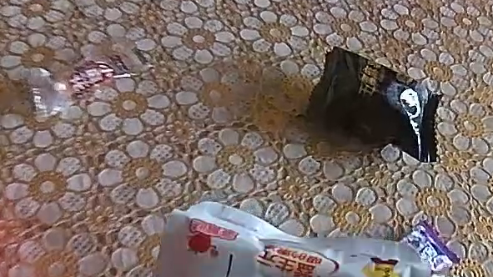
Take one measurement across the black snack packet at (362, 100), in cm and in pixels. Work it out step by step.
True span: about 7.1 cm
Endpoints: (315, 84), (437, 127)
Span in the image = sqrt((437 - 315)^2 + (127 - 84)^2) = 129 px
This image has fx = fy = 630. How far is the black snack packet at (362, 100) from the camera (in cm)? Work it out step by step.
Depth = focal length * true span / span in the image = 630 * 7.1 / 129 = 34.7 cm
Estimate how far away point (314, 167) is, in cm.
33.2
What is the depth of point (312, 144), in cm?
34.1
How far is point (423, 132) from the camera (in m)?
0.33
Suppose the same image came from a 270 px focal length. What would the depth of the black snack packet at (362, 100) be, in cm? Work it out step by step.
Depth = focal length * true span / span in the image = 270 * 7.1 / 129 = 14.9 cm
